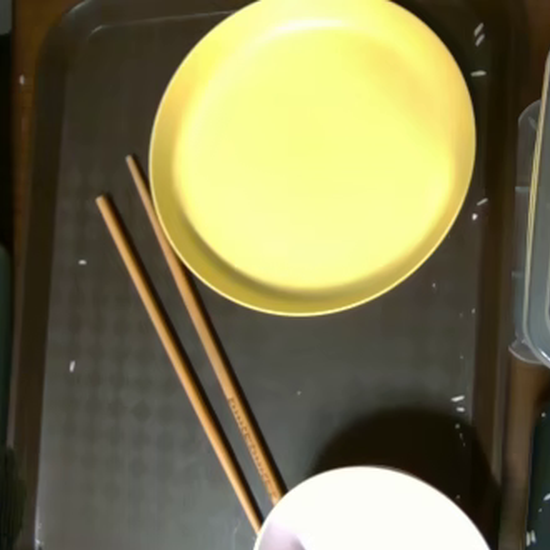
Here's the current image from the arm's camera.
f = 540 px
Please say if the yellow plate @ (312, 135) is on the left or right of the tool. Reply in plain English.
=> Easy: right.
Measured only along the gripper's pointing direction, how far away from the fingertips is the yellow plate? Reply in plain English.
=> 25.7cm from the fingertips.
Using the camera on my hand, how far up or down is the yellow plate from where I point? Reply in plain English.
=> Estimate: 2.6cm up.
